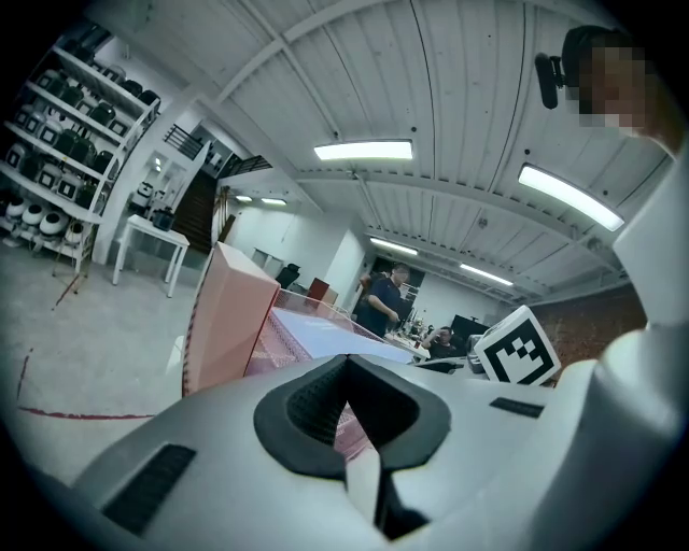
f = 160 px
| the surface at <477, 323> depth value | 367.0 cm |
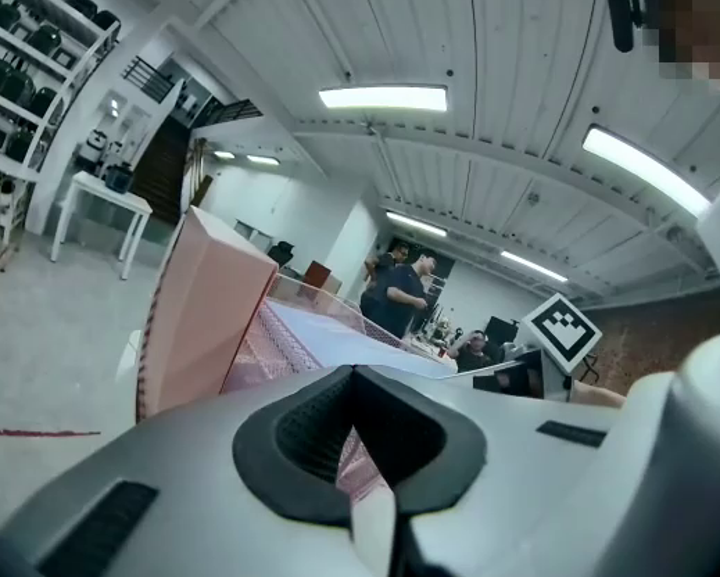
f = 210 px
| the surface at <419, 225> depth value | 357.1 cm |
